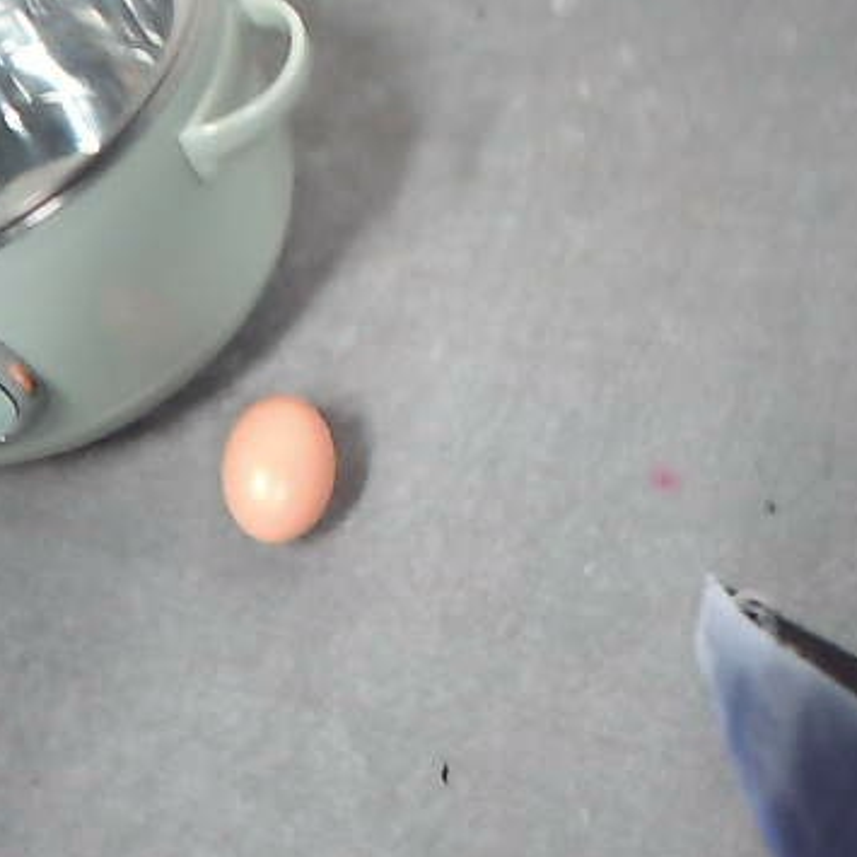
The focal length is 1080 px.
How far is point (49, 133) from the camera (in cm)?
49.6
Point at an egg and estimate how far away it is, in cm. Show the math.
Position in the image: (281, 457)
Edges: (280, 397), (280, 541)
Apparent span = 541 - 397 = 144 px
Physical span ≈ 5.5 cm
Distance from the camera = focal length * physical span / apparent span = 1080 * 5.5 / 144 = 41.2 cm
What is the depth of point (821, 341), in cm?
41.2
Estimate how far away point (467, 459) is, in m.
0.422
